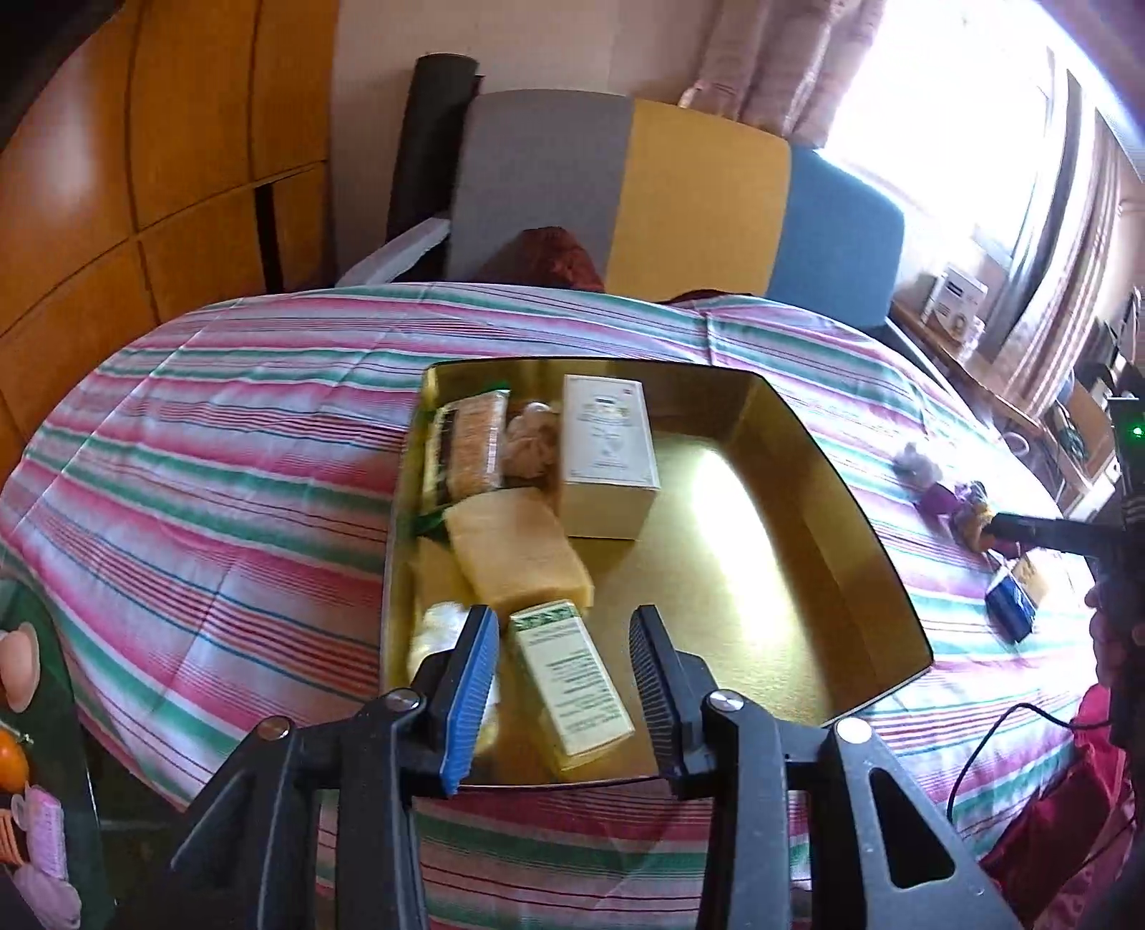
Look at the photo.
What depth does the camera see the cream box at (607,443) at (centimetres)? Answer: approximately 24.8 cm
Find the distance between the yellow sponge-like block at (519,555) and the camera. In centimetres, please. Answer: approximately 21.5 cm
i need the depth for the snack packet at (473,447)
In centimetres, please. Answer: approximately 26.7 cm
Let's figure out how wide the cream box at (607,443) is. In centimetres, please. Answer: approximately 5.4 cm
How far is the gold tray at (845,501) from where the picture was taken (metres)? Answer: approximately 0.251 m
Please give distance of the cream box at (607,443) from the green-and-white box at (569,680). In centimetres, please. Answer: approximately 13.2 cm
